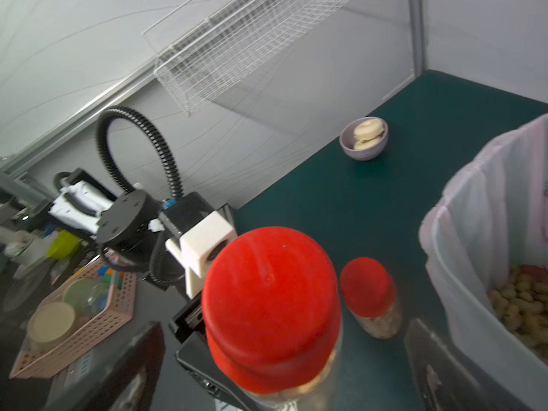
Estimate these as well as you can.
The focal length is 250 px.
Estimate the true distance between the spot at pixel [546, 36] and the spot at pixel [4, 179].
The distance separating the spot at pixel [546, 36] and the spot at pixel [4, 179] is roughly 115.4 centimetres.
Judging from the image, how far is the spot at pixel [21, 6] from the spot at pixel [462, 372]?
Between the spot at pixel [21, 6] and the spot at pixel [462, 372], the distance is 72.8 centimetres.
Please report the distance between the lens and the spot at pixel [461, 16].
The spot at pixel [461, 16] is at a depth of 56.8 centimetres.
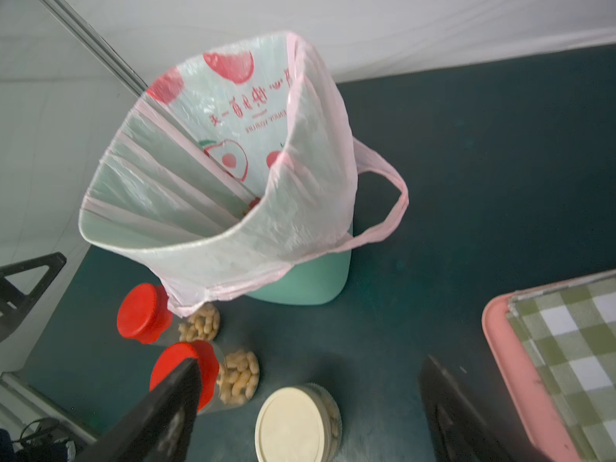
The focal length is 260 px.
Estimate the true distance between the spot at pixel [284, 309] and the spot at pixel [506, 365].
The distance separating the spot at pixel [284, 309] and the spot at pixel [506, 365] is roughly 28.4 centimetres.
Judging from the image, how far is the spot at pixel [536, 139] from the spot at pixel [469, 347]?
Between the spot at pixel [536, 139] and the spot at pixel [469, 347], the distance is 30.5 centimetres.
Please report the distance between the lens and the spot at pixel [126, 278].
The spot at pixel [126, 278] is at a depth of 57.4 centimetres.
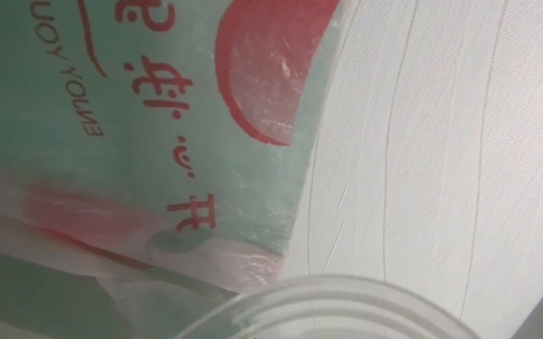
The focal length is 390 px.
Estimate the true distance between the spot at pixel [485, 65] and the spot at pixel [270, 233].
The distance separating the spot at pixel [485, 65] and the spot at pixel [270, 233] is roughly 31.4 centimetres.
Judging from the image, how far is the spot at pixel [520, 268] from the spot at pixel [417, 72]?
Between the spot at pixel [520, 268] and the spot at pixel [417, 72], the distance is 25.1 centimetres.
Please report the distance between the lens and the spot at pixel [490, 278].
The spot at pixel [490, 278] is at a depth of 44.2 centimetres.
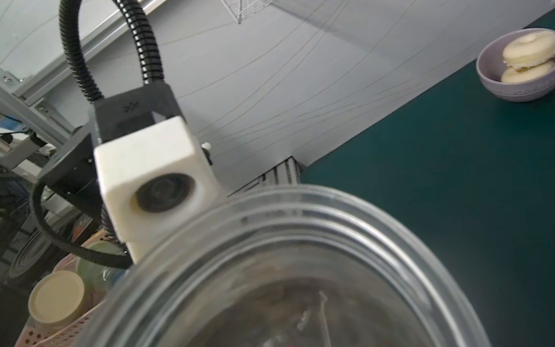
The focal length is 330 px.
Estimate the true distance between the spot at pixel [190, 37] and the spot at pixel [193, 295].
The distance separating the spot at pixel [190, 37] and the spot at pixel [193, 295] is roughly 57.3 centimetres.
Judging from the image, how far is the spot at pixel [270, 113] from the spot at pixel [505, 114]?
Between the spot at pixel [270, 113] and the spot at pixel [505, 114], the distance is 41.5 centimetres.
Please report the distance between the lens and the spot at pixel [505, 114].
The spot at pixel [505, 114] is at a depth of 49.1 centimetres.
